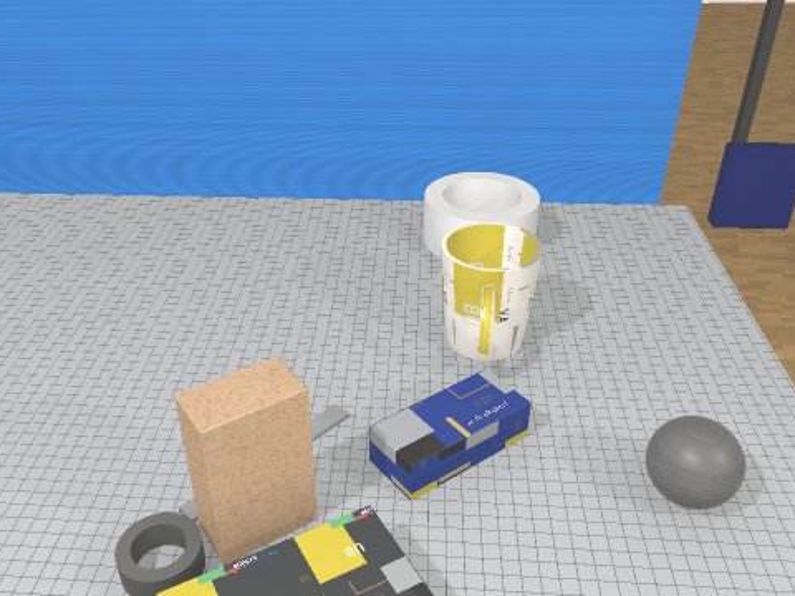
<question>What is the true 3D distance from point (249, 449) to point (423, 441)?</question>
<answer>Approximately 0.125 m</answer>
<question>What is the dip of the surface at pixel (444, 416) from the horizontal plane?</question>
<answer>Approximately 0°</answer>
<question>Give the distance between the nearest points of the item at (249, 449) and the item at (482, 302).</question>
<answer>Approximately 0.157 m</answer>
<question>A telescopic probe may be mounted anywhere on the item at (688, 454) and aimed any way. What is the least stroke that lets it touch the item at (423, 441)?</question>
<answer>Approximately 0.077 m</answer>
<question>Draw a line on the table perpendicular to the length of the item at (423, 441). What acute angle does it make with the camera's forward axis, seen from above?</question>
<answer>Approximately 37°</answer>
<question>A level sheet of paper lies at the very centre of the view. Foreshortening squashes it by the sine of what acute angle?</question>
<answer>Approximately 33°</answer>
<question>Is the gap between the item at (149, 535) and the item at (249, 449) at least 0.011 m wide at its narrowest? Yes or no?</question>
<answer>No</answer>
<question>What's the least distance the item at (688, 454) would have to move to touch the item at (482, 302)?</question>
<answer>Approximately 0.121 m</answer>
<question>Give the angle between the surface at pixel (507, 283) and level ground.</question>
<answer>Approximately 86°</answer>
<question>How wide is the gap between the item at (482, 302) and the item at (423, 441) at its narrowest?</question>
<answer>Approximately 0.008 m</answer>
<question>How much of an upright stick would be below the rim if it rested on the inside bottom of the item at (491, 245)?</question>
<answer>Approximately 0.084 m</answer>
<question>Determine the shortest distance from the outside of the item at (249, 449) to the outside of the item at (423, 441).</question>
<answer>Approximately 0.055 m</answer>
